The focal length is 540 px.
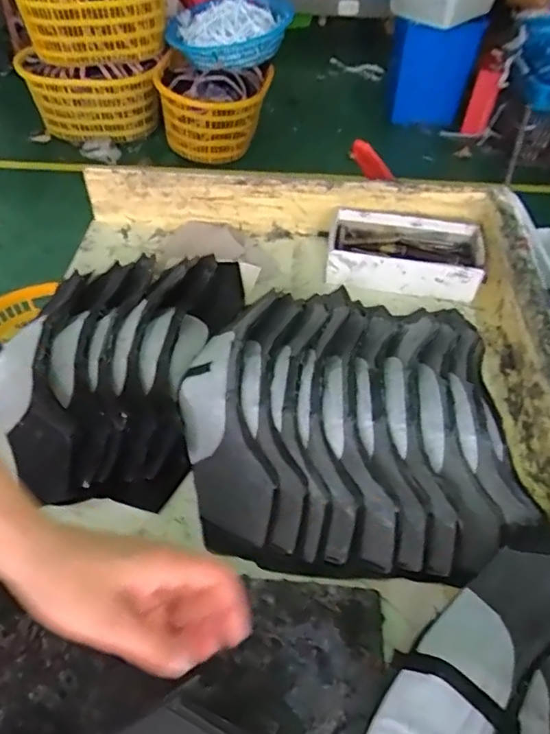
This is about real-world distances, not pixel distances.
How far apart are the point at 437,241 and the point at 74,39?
2.07 m

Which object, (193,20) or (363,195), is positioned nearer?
(363,195)

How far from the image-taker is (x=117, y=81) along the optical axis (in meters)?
2.24

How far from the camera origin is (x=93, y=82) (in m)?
2.21

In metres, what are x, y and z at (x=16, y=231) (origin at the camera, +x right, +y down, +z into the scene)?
(-0.939, -0.491, 1.972)

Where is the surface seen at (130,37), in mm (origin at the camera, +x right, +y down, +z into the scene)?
(-578, -1319, 2178)

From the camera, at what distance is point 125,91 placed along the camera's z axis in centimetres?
226.5

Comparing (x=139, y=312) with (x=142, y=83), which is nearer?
(x=139, y=312)

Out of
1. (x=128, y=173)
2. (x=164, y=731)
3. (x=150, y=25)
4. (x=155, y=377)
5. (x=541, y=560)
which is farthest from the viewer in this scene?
(x=150, y=25)

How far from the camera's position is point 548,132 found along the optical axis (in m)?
2.38

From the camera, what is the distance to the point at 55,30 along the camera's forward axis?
2138mm

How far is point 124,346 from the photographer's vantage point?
0.55m

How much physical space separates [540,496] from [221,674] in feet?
1.08

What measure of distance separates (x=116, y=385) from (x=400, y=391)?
27.3 centimetres

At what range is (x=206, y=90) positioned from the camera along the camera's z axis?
227.2cm

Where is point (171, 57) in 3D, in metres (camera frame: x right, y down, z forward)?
(-0.446, -1.328, 2.333)

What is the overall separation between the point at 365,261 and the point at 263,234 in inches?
6.62

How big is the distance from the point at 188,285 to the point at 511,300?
36.9 centimetres

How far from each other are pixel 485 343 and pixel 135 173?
1.587ft

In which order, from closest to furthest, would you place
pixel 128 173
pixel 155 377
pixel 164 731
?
pixel 164 731 → pixel 155 377 → pixel 128 173

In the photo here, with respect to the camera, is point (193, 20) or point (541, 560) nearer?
point (541, 560)

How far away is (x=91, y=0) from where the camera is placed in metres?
2.04

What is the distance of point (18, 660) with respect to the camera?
383mm
